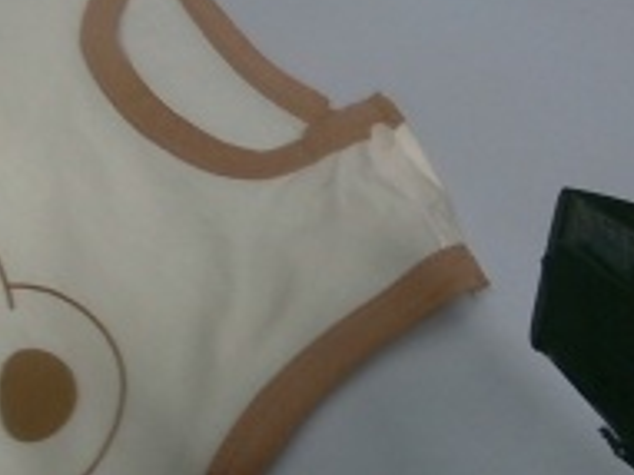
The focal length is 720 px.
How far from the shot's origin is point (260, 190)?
0.21 meters

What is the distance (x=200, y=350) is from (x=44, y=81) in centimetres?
10.3

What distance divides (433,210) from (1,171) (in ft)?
0.42

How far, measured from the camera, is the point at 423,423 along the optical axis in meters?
0.19

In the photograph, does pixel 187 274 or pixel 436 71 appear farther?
pixel 436 71

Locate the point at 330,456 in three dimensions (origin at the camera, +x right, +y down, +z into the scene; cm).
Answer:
(0.2, 5.2, 18.1)

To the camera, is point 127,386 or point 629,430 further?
point 127,386

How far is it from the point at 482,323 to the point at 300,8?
126 millimetres

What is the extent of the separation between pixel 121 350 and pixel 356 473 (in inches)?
2.52

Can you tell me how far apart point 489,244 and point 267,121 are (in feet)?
0.25

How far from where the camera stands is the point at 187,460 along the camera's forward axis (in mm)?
172

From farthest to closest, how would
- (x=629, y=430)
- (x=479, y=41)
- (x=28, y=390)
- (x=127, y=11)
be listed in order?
(x=479, y=41) → (x=127, y=11) → (x=28, y=390) → (x=629, y=430)

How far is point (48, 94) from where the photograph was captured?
8.56 inches

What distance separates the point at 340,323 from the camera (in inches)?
7.81

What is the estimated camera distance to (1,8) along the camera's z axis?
0.23m

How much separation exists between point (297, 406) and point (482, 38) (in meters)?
0.15

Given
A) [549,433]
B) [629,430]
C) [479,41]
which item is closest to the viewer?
[629,430]

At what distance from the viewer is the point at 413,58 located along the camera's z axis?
0.26 meters

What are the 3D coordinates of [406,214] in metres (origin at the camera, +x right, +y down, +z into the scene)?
(0.025, -0.007, 0.221)

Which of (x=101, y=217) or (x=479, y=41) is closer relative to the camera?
(x=101, y=217)

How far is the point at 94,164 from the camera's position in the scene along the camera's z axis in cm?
20.8

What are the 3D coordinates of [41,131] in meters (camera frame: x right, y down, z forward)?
(-0.085, -0.033, 0.210)

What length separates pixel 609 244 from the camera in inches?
3.52
